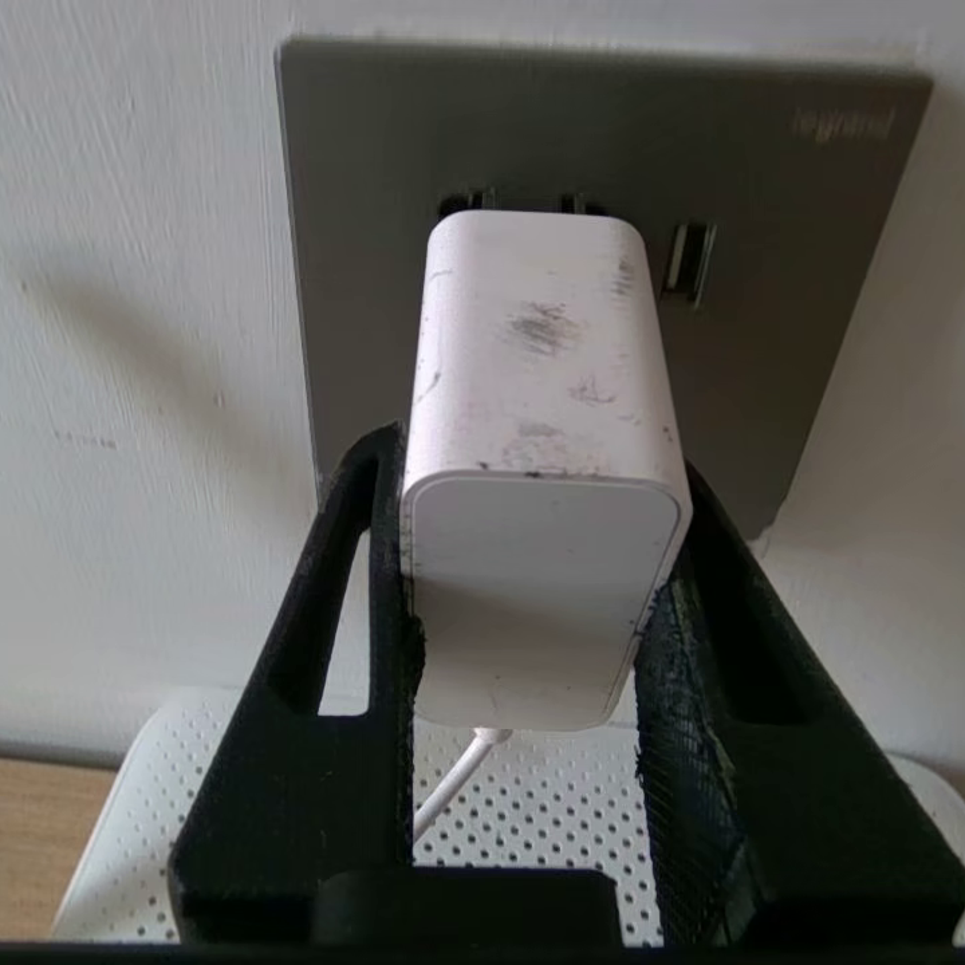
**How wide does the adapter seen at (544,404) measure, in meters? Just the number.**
0.029

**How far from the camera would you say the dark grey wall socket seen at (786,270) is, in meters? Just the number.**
0.121

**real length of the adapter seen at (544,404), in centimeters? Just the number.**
6.9

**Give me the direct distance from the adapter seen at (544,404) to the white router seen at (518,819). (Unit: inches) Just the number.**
5.2

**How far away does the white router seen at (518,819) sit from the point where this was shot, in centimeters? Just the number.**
19.5

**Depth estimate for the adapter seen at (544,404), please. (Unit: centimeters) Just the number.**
9.2

